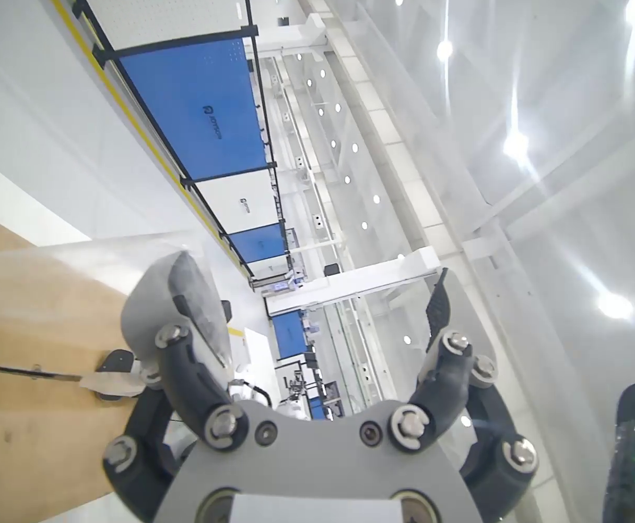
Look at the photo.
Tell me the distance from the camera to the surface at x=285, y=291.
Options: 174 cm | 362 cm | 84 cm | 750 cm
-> 750 cm
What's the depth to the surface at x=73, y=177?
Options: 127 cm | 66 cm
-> 127 cm
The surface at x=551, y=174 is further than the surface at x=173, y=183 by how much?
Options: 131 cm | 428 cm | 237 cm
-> 237 cm
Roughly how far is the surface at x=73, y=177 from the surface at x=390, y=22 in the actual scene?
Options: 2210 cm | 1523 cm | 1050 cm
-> 1050 cm
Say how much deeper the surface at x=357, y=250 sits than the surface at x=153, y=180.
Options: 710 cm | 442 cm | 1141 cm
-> 710 cm
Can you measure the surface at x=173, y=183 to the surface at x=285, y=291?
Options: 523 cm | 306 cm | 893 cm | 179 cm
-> 523 cm
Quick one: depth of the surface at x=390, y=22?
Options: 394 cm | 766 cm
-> 766 cm
